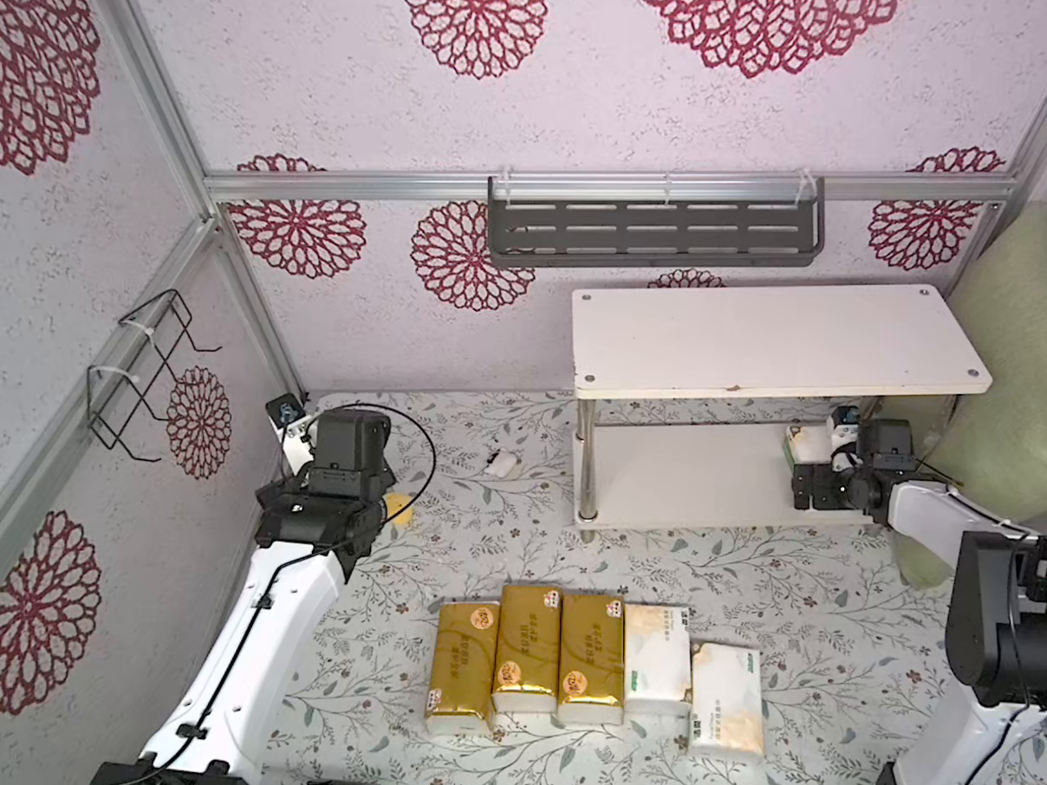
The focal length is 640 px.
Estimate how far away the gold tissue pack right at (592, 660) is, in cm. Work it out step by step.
Opposite edges: (561, 659), (624, 661)
True size ≈ 8.2 cm
Size in the image = sqrt((624 - 561)^2 + (661 - 659)^2) = 63 px
Depth = focal length * true size / size in the image = 640 * 8.2 / 63 = 83.3 cm
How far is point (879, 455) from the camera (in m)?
0.797
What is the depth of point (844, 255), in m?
1.074
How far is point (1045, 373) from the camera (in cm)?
76.9
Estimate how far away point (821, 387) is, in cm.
76.6
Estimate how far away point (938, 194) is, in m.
0.971
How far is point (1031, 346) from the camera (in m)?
0.799
